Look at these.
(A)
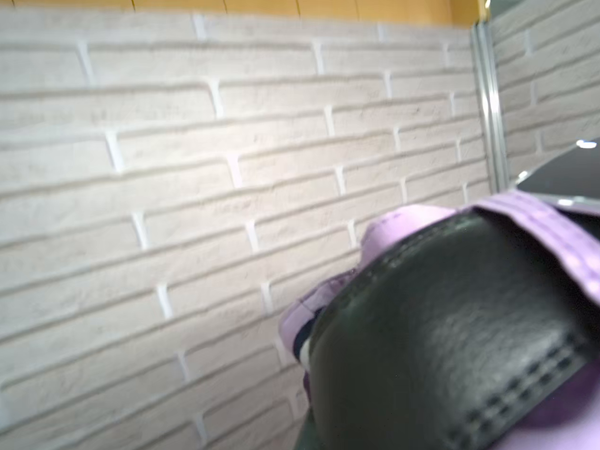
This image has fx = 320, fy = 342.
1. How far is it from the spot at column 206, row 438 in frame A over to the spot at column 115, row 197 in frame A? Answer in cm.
34.9 centimetres
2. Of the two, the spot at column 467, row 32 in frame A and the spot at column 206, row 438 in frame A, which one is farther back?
the spot at column 467, row 32 in frame A
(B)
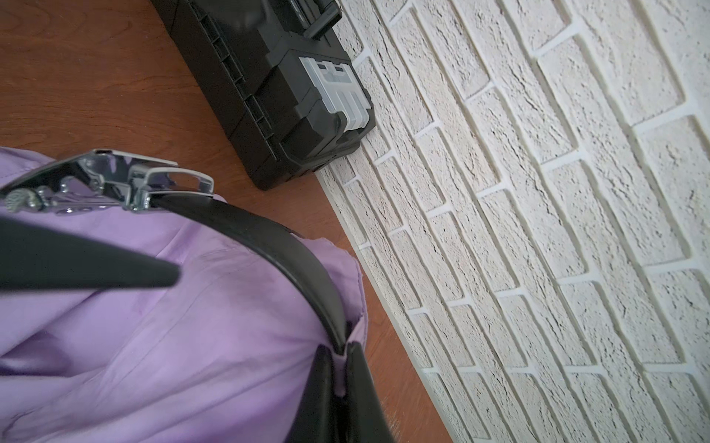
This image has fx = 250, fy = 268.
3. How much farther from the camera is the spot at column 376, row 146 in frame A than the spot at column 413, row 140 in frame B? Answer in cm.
20.3 centimetres
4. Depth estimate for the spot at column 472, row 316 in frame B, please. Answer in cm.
48.5 centimetres
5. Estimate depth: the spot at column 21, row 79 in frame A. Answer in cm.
44.5 centimetres
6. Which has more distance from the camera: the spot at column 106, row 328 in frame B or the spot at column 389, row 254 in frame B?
the spot at column 389, row 254 in frame B
